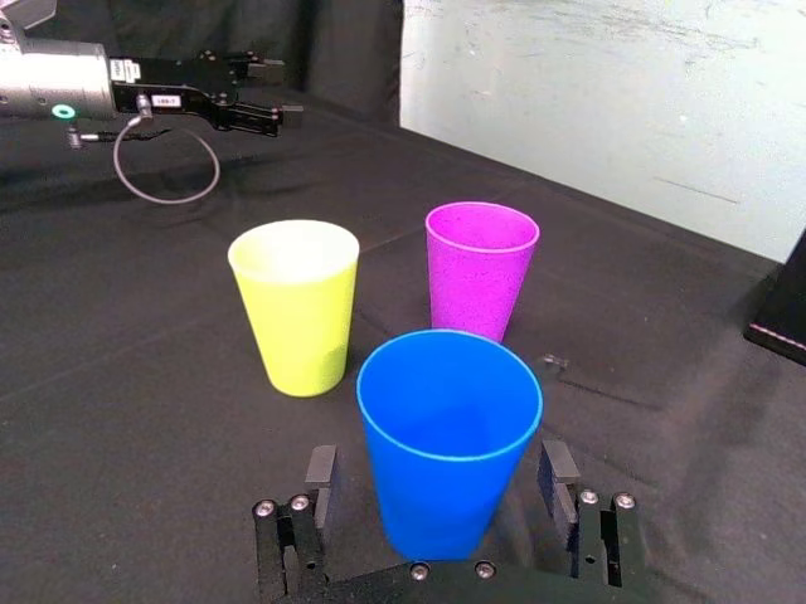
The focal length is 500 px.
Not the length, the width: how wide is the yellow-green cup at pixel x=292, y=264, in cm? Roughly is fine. Around 5 centimetres.
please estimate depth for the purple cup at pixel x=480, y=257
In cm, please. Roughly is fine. Around 25 centimetres.
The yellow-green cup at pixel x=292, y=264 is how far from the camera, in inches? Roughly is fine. Around 11 inches.
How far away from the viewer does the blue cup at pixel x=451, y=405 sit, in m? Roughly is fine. Around 0.21 metres.
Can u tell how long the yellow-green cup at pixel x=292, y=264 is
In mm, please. Around 95 millimetres.
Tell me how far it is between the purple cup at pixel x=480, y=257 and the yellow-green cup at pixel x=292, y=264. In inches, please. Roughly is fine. Around 4 inches.
